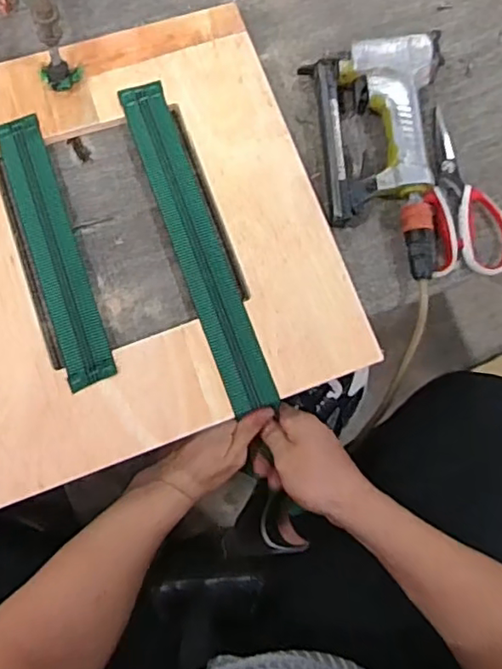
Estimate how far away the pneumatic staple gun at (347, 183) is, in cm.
58.6
